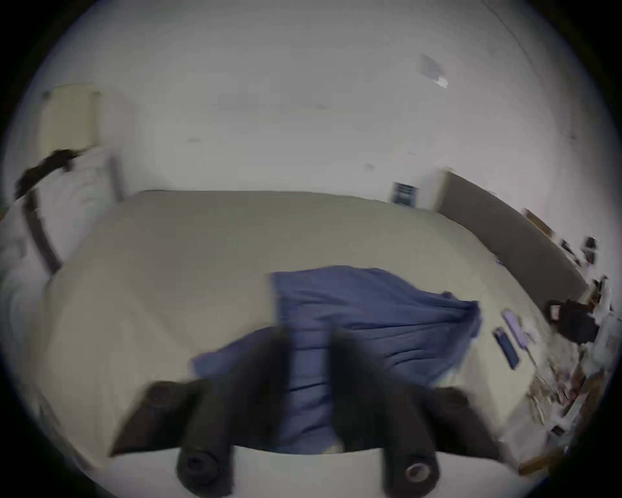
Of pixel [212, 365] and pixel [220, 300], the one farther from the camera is pixel [220, 300].
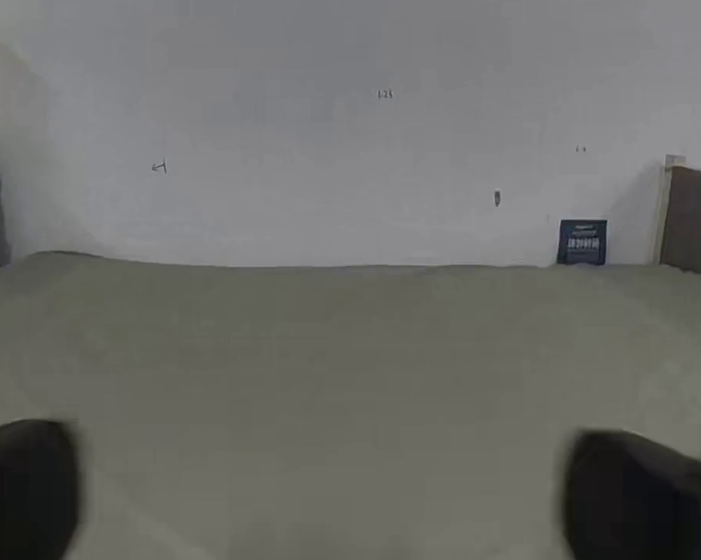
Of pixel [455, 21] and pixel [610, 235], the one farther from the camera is pixel [610, 235].
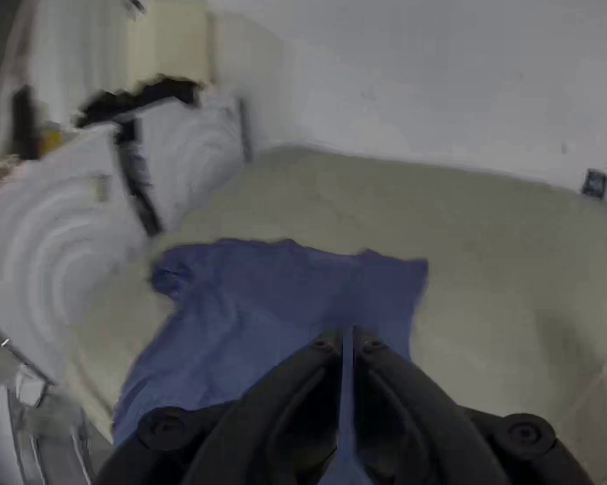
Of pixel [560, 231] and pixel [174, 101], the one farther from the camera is pixel [174, 101].
